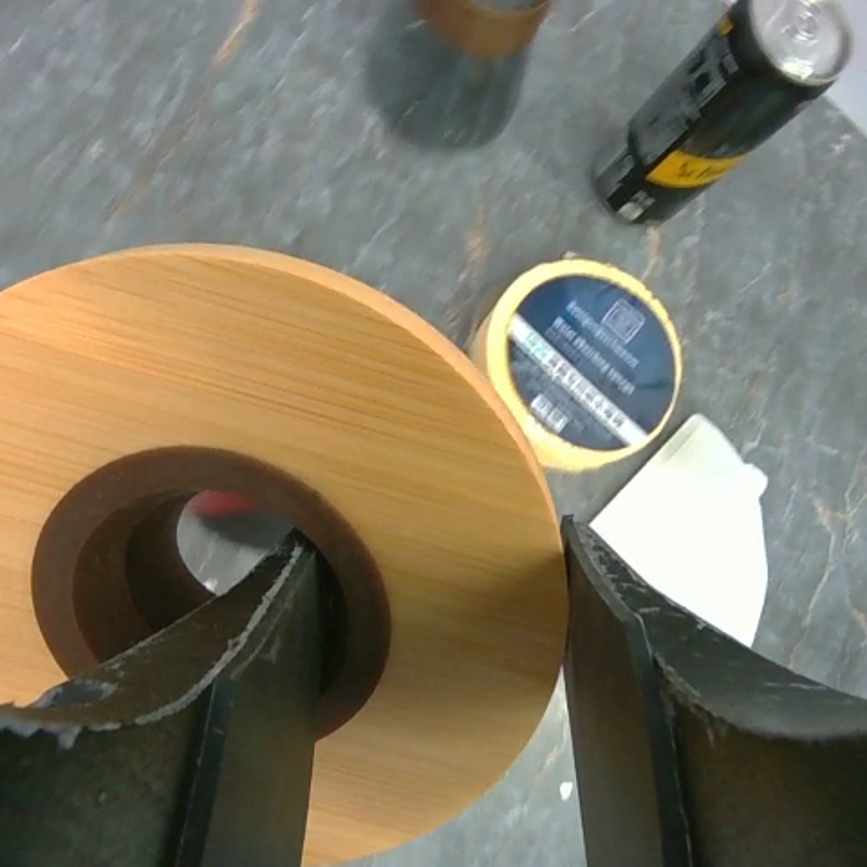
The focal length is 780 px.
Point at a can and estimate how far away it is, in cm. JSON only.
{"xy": [766, 64], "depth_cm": 32.9}
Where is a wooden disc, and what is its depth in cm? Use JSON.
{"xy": [165, 347], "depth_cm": 11.2}
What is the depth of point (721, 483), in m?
0.439
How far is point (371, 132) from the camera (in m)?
0.432
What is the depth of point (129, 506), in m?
0.124
